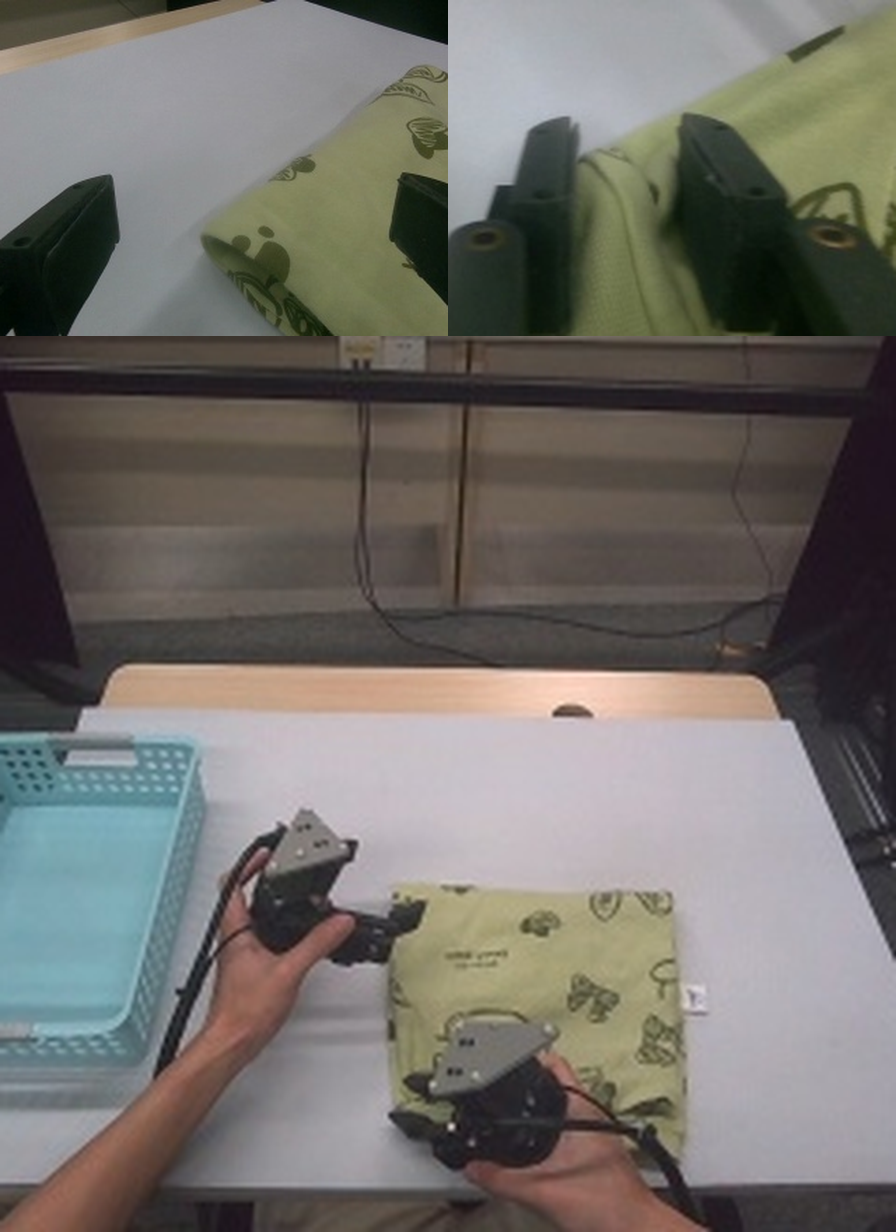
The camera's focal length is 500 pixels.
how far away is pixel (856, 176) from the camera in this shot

~101 millimeters

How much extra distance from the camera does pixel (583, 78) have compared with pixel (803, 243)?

~63 millimeters

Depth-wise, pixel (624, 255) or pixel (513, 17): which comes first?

pixel (624, 255)

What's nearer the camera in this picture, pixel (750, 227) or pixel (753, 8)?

pixel (750, 227)

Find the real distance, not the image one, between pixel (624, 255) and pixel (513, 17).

~89 millimeters

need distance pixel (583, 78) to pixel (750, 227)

~76 millimeters

